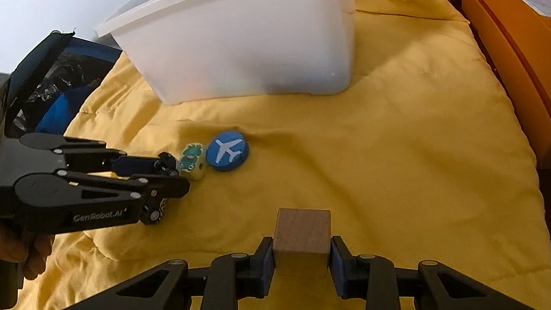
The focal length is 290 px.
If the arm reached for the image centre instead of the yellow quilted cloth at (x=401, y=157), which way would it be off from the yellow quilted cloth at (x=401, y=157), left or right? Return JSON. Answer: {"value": "left"}
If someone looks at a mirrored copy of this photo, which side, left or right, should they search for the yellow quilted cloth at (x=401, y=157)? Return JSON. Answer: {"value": "left"}
